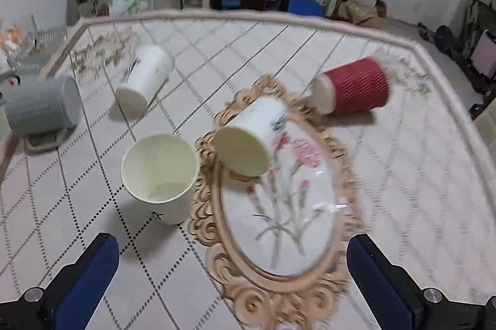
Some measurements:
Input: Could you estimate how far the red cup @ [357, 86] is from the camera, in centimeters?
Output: Approximately 36.3 centimeters
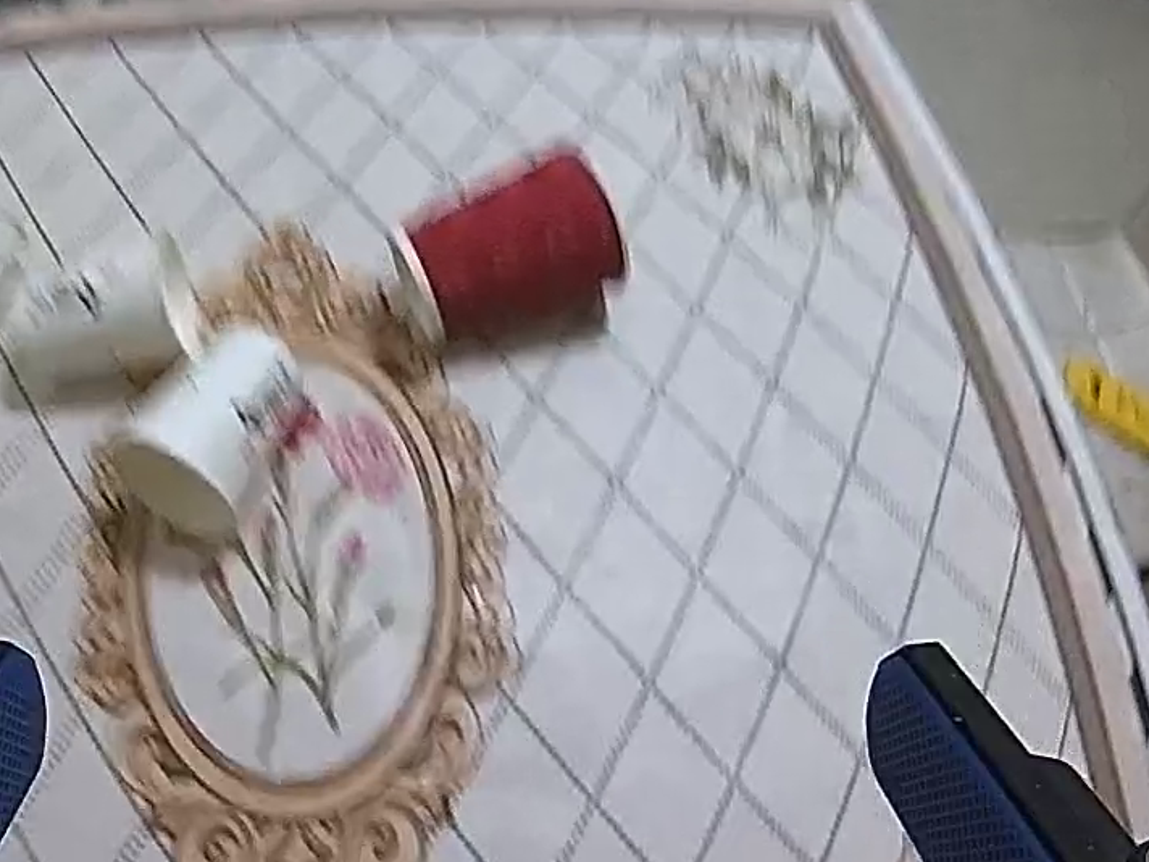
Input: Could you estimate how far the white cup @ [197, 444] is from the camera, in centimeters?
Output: Approximately 43.6 centimeters
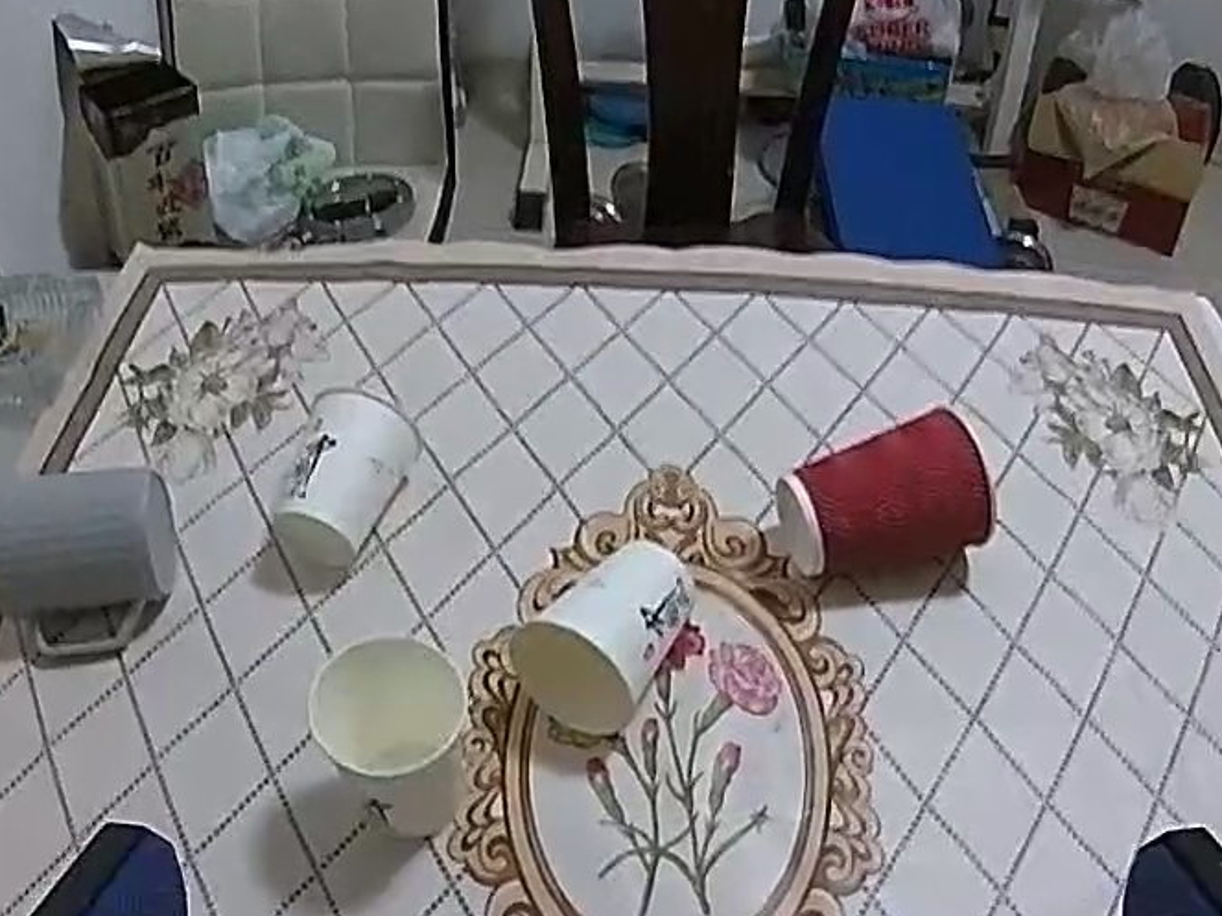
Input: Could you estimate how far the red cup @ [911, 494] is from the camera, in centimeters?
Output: Approximately 62.5 centimeters
